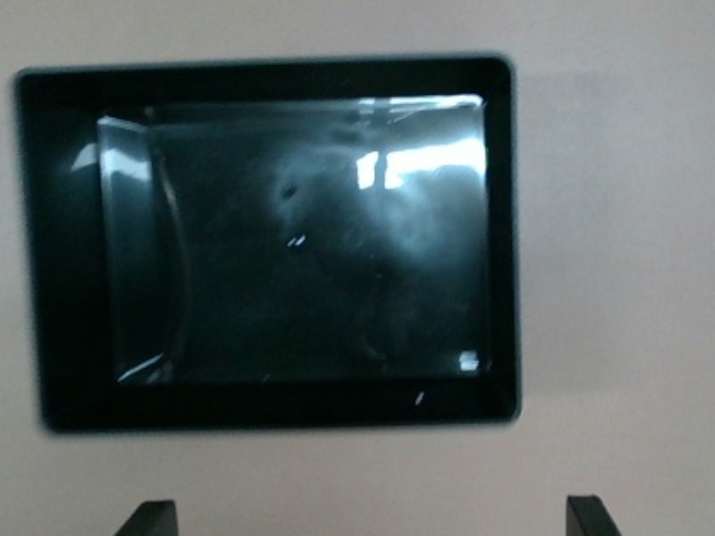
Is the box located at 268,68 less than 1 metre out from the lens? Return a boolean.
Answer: True
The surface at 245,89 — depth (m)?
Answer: Approximately 0.491 metres.
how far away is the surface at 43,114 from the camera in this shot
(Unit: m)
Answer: Approximately 0.474 metres.
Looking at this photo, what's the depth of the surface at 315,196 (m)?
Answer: Approximately 0.525 metres.
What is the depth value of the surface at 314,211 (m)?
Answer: Approximately 0.526 metres.
